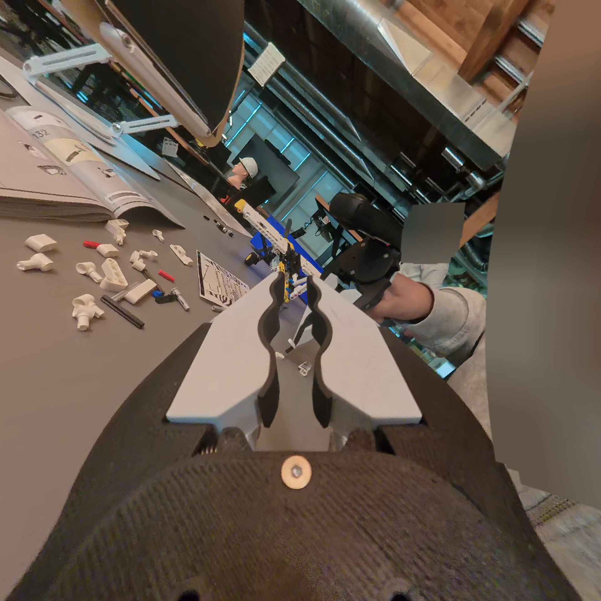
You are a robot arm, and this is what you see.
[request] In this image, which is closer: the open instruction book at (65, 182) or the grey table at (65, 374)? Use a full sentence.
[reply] From the camera's viewpoint, the closer of the open instruction book at (65, 182) and the grey table at (65, 374) is the grey table.
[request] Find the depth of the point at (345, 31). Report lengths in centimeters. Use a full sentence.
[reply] Relative to the camera, the point at (345, 31) sits at a depth of 254.2 cm.
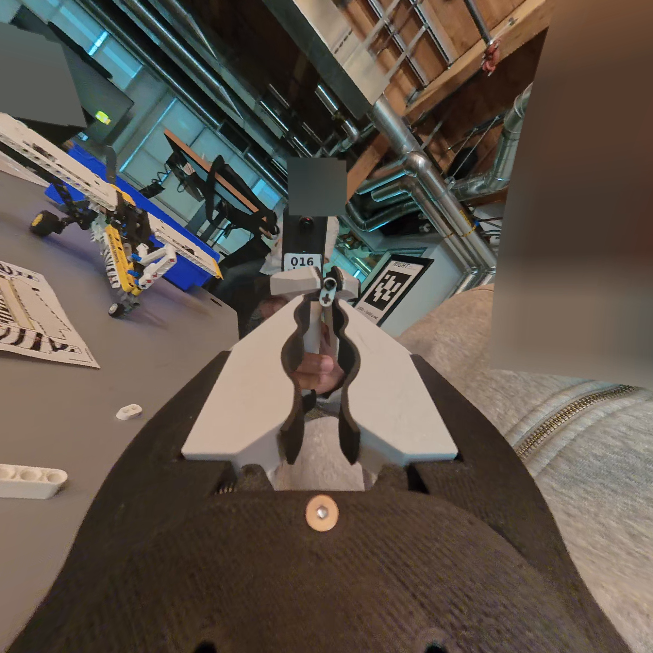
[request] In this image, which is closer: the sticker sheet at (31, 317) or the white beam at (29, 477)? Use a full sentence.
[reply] From the camera's viewpoint, the closer of the sticker sheet at (31, 317) and the white beam at (29, 477) is the white beam.
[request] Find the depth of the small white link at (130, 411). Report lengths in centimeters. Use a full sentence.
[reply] Relative to the camera, the small white link at (130, 411) sits at a depth of 17.5 cm.
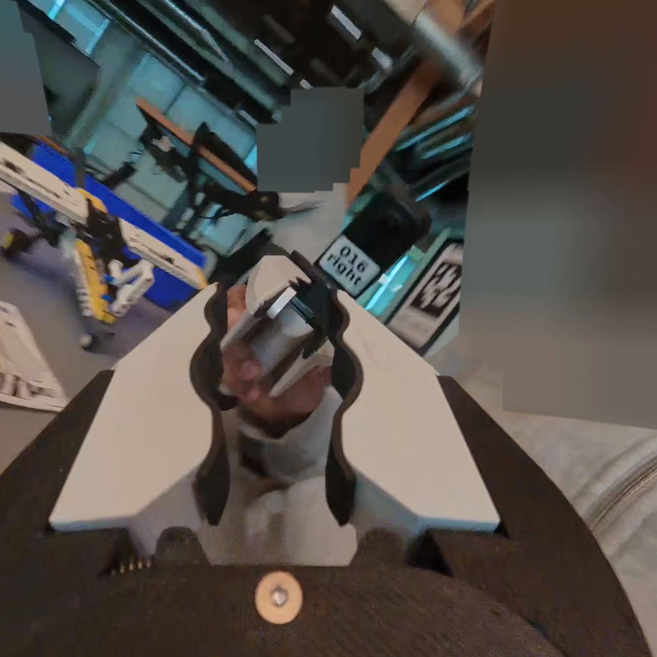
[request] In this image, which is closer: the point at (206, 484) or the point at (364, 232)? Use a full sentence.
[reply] From the camera's viewpoint, the closer of the point at (206, 484) and the point at (364, 232) is the point at (206, 484).
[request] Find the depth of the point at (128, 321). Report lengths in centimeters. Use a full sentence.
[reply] Relative to the camera, the point at (128, 321) sits at a depth of 44.9 cm.
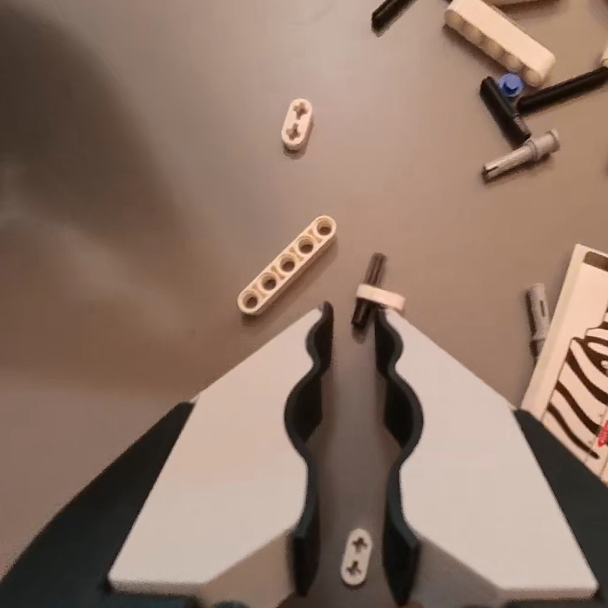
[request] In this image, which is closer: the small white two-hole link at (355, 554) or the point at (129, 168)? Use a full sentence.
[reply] From the camera's viewpoint, the closer of the small white two-hole link at (355, 554) and the point at (129, 168) is the small white two-hole link at (355, 554).
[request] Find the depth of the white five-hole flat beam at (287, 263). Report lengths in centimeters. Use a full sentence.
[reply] Relative to the camera, the white five-hole flat beam at (287, 263) sits at a depth of 15.9 cm.
